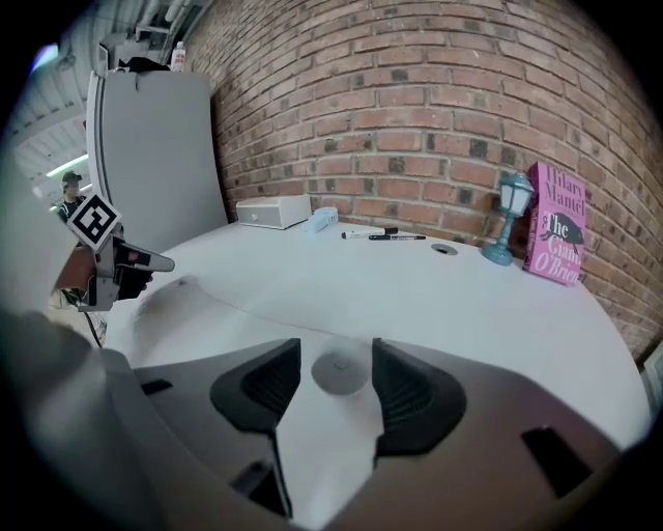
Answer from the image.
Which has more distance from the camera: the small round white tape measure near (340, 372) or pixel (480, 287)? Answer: Pixel (480, 287) sits farther back.
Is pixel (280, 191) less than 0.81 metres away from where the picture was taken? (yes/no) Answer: yes
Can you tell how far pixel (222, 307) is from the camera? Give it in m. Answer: Roughly 0.18 metres.
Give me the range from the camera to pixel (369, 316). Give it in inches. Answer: Looks like 7 inches.
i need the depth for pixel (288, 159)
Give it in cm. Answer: The depth is 46 centimetres.
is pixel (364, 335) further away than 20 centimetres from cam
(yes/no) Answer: no
